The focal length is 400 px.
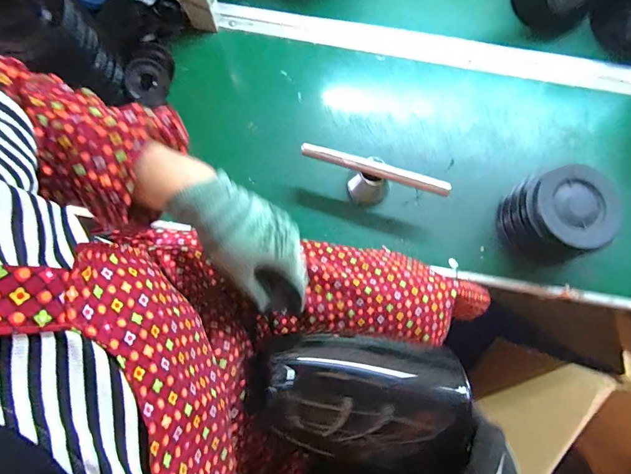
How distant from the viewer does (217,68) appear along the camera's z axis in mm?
625

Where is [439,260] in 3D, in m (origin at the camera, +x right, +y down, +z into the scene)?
(0.176, 0.033, 0.566)

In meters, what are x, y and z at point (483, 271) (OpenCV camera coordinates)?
(0.242, 0.050, 0.574)

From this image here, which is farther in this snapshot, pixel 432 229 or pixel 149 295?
pixel 432 229

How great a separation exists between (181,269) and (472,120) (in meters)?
0.488

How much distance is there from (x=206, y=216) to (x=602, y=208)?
0.490m

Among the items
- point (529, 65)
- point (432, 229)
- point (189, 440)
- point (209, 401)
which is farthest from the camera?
point (529, 65)

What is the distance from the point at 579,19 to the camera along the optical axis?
0.632 meters

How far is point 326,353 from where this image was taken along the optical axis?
0.373 meters

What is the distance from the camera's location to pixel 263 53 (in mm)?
632

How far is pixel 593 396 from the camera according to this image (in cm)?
57.5

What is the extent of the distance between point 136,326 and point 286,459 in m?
0.250

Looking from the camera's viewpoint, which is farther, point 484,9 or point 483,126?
point 484,9

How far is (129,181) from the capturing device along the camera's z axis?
1.030 ft

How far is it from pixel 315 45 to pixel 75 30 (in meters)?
0.338

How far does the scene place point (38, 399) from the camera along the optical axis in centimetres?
20.7

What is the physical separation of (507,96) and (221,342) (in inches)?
22.41

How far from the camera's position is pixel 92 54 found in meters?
0.513

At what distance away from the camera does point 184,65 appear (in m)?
0.621

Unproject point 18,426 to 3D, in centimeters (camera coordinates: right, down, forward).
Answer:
(-14.7, 9.3, 19.7)

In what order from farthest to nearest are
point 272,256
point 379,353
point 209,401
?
point 379,353 > point 272,256 > point 209,401

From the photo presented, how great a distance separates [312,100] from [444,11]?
28.8 centimetres

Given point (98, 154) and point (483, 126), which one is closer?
point (98, 154)
